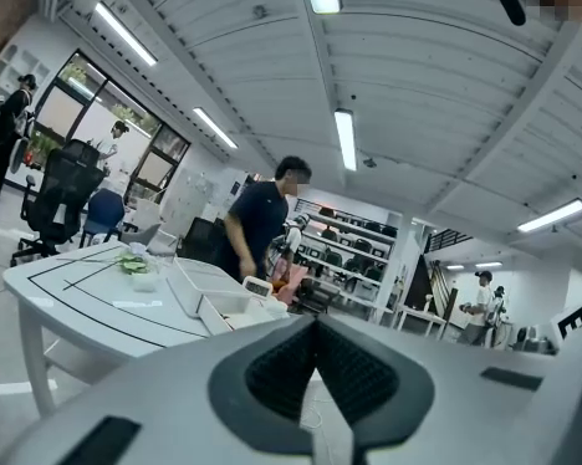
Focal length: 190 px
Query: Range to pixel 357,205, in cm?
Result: 451 cm.
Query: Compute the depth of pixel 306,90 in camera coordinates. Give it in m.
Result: 1.99 m.
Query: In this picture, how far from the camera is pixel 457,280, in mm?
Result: 4511 mm.
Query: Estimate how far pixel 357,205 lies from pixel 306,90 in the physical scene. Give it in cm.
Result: 314 cm.
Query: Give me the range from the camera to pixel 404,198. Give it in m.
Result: 3.51 m.
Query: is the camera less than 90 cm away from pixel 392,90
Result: No.
